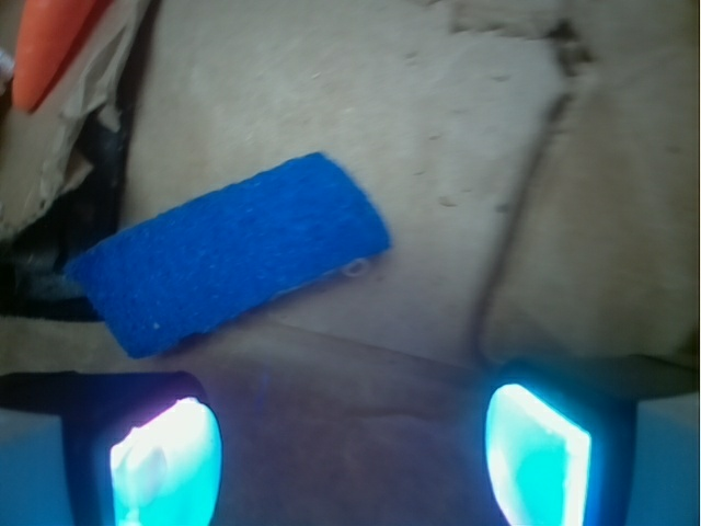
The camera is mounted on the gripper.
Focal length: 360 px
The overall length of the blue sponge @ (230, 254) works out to 6.6 cm.
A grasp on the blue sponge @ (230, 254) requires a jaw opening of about 2.7 cm.
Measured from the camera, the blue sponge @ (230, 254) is 7.6 cm away.
